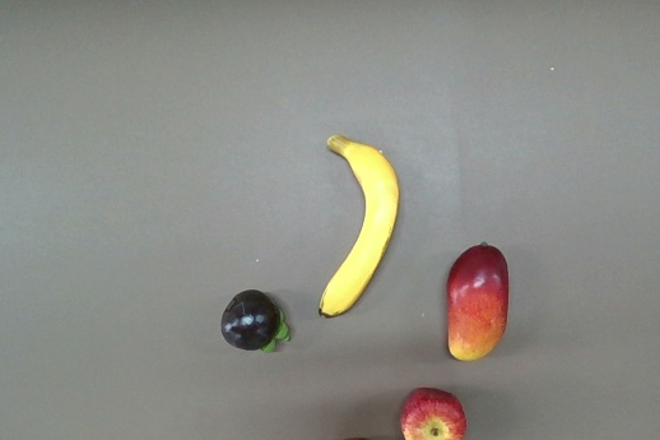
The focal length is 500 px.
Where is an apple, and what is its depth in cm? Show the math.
Position in the image: (432, 417)
Edges: (400, 422), (465, 422)
Size in the image = 465 − 400 = 65 px
Actual size ≈ 6.6 cm
Distance from the camera = focal length × actual size / size in the image = 500 × 6.6 / 65 = 50.8 cm
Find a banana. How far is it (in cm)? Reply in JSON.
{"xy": [376, 176], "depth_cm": 50.3}
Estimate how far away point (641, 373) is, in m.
0.550
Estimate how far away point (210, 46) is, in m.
0.521
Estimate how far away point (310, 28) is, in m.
0.518
